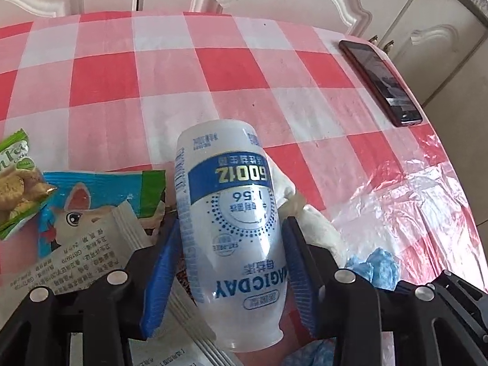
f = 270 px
<question>I'm trying to figure out if the white plastic bottle or the white cloth roll is closer to the camera. Which?</question>
<answer>In the depth comparison of the white plastic bottle and the white cloth roll, the closer one is the white plastic bottle.</answer>
<question>How far does the checked tablecloth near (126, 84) sit from the phone near (383, 81)? No need to be exact.</question>
<answer>From the phone to the checked tablecloth it is 29 centimetres.</answer>
<question>How wide is the white plastic bottle where the fingers would close on it? No need to be exact.</question>
<answer>To fit around the white plastic bottle, the fingers should spread 4 centimetres.</answer>
<question>I need the actual distance from the grey printed sachet near (144, 365) to the white cloth roll near (309, 218), not the on-screen one. No need to be exact.</question>
<answer>Measured point to point, the grey printed sachet and the white cloth roll are 11 centimetres apart.</answer>
<question>What depth would a depth sensor at the camera report for the green snack packet? No need to be exact.</question>
<answer>The scene depth at the green snack packet is 10 centimetres.</answer>
<question>Please tell me the depth of the cartoon animal as seen from the camera. No need to be exact.</question>
<answer>From the viewpoint of this photo, the cartoon animal is 13 centimetres away.</answer>
